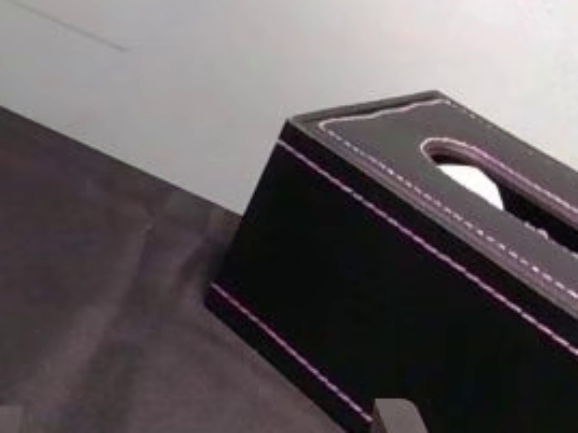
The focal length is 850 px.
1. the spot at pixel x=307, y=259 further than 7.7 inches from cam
yes
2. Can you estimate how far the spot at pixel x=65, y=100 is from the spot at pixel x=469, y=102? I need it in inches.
about 13.3 inches
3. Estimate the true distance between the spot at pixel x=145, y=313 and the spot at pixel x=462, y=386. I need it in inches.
about 4.9 inches
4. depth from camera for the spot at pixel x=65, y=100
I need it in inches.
about 28.8 inches
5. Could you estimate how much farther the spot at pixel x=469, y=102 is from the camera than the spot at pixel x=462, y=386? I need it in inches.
about 14.0 inches
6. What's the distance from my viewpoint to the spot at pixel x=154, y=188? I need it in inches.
about 17.0 inches
